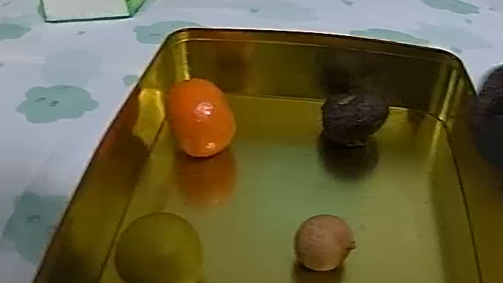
If a detector's box slid from the small tan fruit at (323, 242) onto the green fruit at (158, 255) by mistake, did it slide right or left? Answer: left
If the tangerine at (200, 118) tows the small tan fruit at (323, 242) behind it, which way is the pair heading in the image, right or left? Answer: left
Which direction, right or left, is a sideways-moving arm going if it passes over the dark wrinkled fruit at (354, 118) before the green fruit at (158, 255)? Answer: left
If this photo were turned upside down, which would then appear lower in it: the small tan fruit at (323, 242) or the tangerine at (200, 118)? Answer: the tangerine
After a horizontal flip of the image, would the tangerine at (200, 118) sit on the left side of the dark wrinkled fruit at (354, 118)? Answer: no
